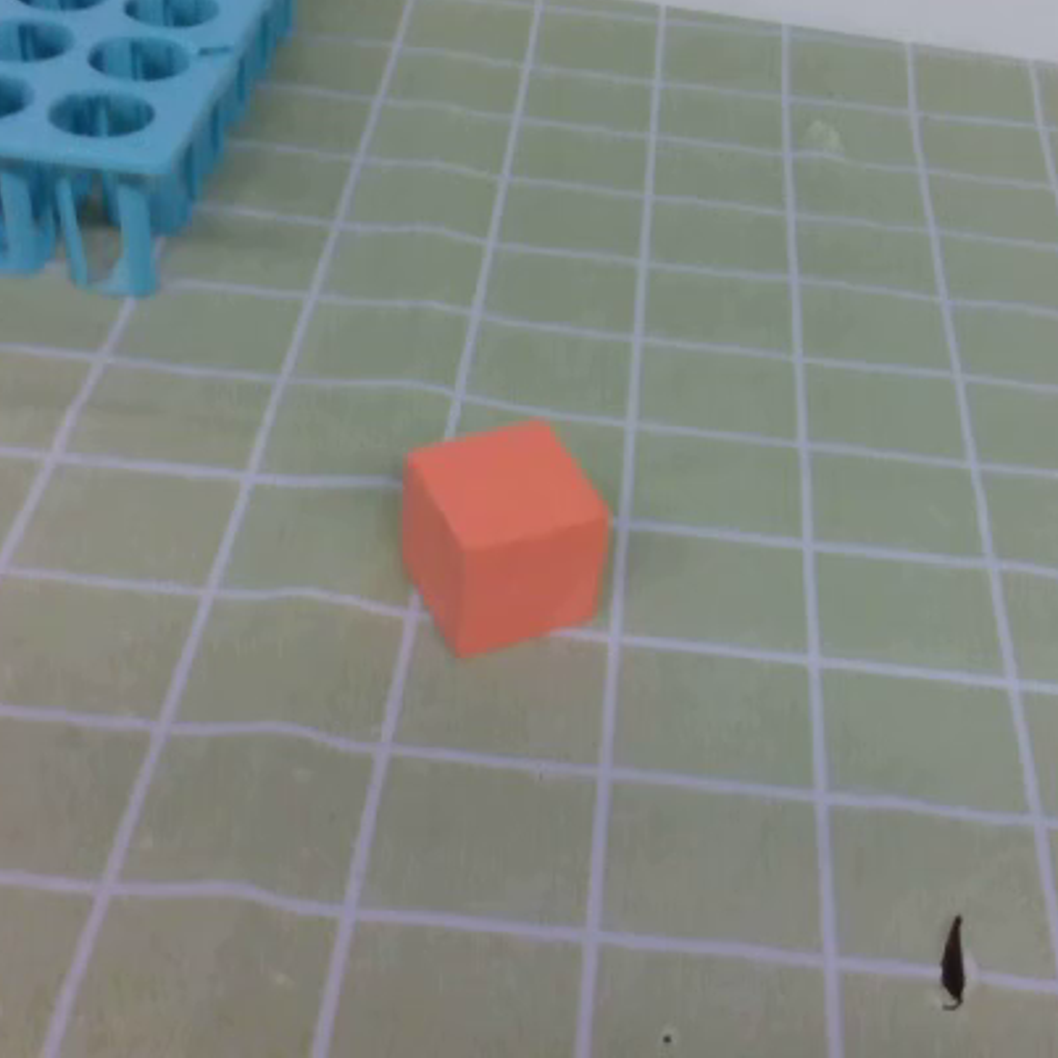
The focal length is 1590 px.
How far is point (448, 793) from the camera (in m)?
0.34
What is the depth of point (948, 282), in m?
0.51
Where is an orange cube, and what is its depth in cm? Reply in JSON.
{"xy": [503, 535], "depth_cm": 34.5}
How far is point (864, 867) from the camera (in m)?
0.33
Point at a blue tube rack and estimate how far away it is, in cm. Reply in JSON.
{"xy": [27, 46], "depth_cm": 46.4}
